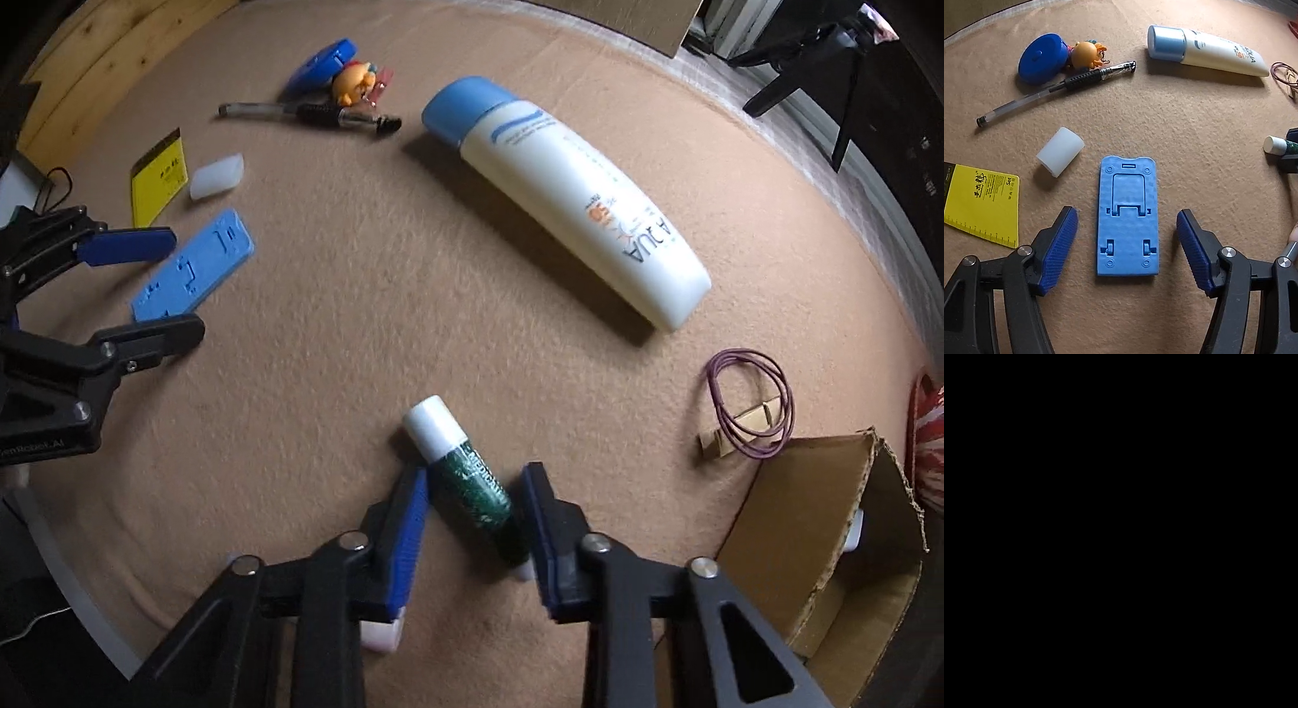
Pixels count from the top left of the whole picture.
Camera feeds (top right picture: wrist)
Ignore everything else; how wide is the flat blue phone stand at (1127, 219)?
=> approximately 0.039m
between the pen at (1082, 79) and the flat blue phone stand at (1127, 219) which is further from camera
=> the pen
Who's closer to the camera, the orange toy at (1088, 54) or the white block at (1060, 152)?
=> the white block
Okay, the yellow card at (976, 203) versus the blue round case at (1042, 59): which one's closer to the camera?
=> the yellow card
